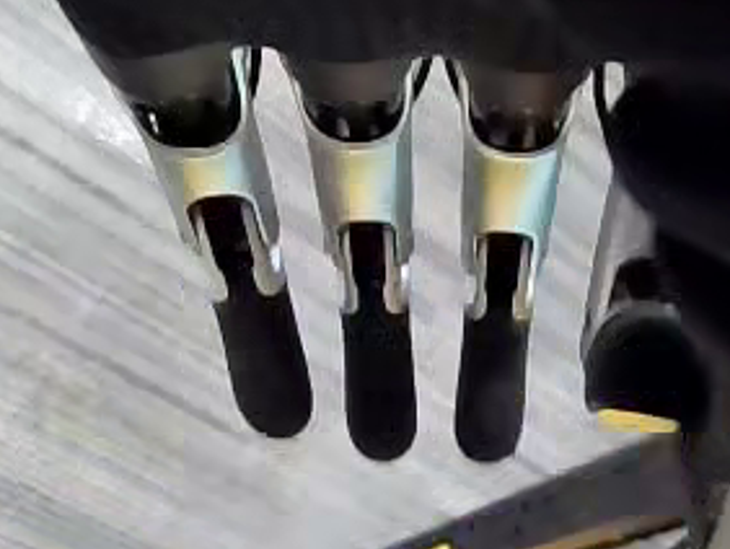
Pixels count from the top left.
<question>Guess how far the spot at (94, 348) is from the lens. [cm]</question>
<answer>66.7</answer>
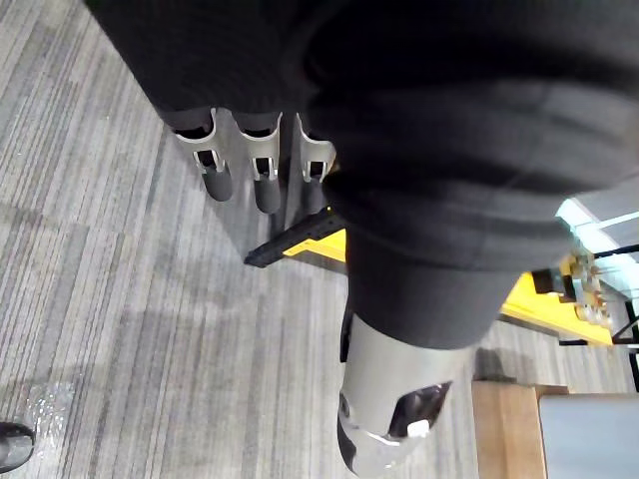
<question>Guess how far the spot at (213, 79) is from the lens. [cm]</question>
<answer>6.8</answer>
